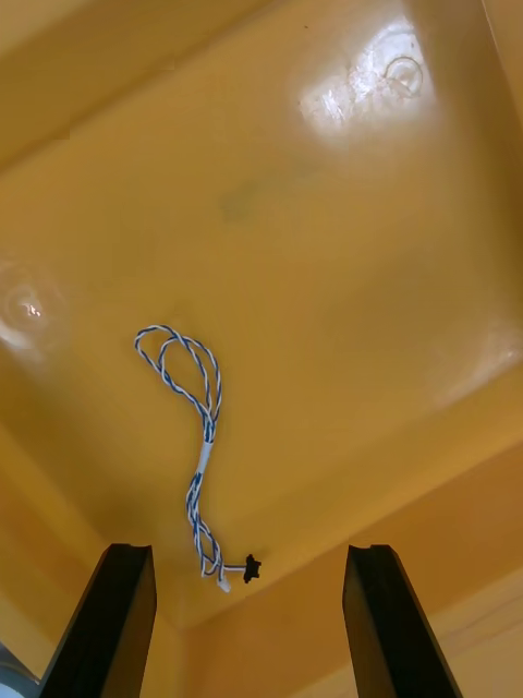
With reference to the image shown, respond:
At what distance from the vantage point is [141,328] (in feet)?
0.701

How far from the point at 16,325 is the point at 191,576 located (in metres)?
0.174

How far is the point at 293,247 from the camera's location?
0.212 metres

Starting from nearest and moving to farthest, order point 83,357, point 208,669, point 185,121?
point 185,121, point 83,357, point 208,669

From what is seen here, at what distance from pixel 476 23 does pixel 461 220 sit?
8.5cm

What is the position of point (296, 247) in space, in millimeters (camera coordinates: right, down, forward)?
(22, -50, 212)

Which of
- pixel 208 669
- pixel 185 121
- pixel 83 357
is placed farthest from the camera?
pixel 208 669

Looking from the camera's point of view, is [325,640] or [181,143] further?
[325,640]

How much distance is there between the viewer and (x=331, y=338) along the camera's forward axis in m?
0.227

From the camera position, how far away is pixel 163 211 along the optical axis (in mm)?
201

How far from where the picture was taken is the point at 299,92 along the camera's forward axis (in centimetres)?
19.4

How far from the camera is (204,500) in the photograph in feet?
0.800

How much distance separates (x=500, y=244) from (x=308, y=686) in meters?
0.242

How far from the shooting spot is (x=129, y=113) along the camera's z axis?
18.8cm

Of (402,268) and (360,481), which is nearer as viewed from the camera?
(402,268)

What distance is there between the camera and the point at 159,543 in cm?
24.8

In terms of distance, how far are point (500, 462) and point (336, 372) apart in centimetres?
12.0

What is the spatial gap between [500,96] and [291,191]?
105 mm

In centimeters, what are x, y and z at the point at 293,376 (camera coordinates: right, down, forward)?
(2.2, 1.5, 23.1)

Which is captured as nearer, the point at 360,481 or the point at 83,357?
the point at 83,357

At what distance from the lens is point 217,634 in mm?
256

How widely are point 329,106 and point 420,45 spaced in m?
0.049

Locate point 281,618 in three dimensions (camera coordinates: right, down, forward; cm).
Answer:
(1.7, 15.4, 24.3)
